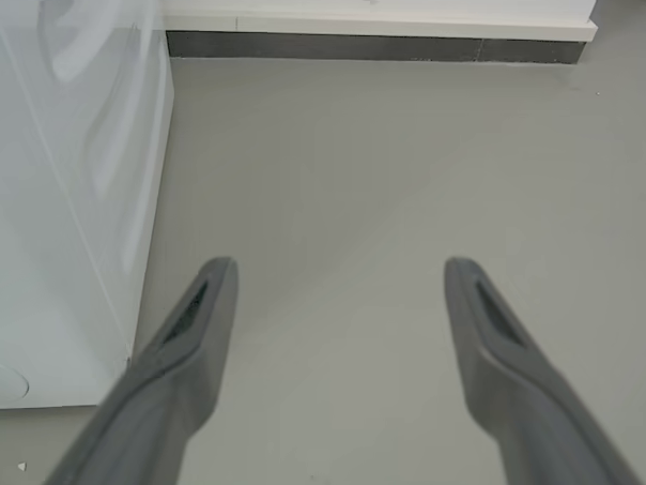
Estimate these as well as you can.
[request] In this picture, how far from the camera is the surface at (67, 57)?
[reply] I'd estimate 34.2 centimeters.
[request] How far away does the dark baseboard seen at (379, 47) sit from the point where this was shot?
[reply] Roughly 85.5 centimeters.
[request] Depth-wise, which is further back, the surface at (136, 233) or the surface at (348, 473)?
[reply] The surface at (136, 233) is the farther one.
